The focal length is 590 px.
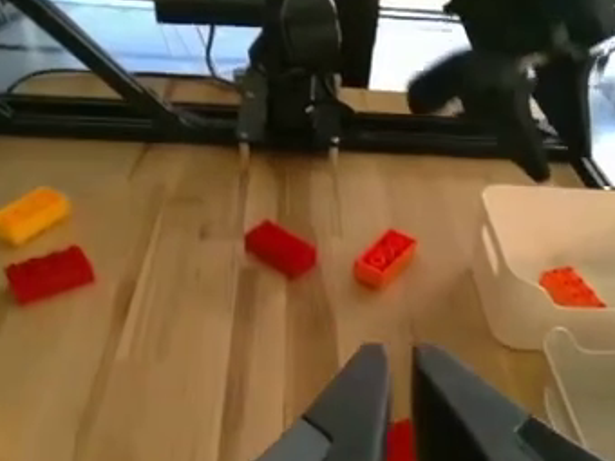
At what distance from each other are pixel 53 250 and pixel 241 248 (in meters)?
0.171

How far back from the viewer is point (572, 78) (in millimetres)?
447

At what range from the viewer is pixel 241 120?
697 millimetres

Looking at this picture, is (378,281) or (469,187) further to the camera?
(469,187)

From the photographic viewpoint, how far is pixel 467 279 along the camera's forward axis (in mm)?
557

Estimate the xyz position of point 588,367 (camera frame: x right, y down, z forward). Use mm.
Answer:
(211, 103, 419)

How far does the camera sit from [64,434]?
15.98 inches

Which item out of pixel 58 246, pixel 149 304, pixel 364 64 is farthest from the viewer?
pixel 364 64

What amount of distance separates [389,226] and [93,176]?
0.326 metres

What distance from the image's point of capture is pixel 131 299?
1.686 ft

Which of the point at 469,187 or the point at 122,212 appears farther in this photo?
the point at 469,187

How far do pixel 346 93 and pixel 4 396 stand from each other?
1.968 ft

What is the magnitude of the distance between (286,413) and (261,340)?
74 mm

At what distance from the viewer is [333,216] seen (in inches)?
24.60

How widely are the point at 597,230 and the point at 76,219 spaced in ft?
1.687

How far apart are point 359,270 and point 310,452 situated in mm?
475

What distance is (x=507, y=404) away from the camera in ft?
0.249

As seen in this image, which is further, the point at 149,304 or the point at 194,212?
the point at 194,212

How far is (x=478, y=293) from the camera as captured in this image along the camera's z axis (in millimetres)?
541

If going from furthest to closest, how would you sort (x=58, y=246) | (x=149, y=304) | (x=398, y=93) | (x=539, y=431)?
(x=398, y=93) > (x=58, y=246) > (x=149, y=304) > (x=539, y=431)

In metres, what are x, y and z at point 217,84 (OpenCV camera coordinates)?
(-0.122, -0.201, 0.836)

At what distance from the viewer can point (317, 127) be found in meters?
0.705

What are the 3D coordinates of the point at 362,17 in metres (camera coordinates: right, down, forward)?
(0.099, -0.373, 1.047)
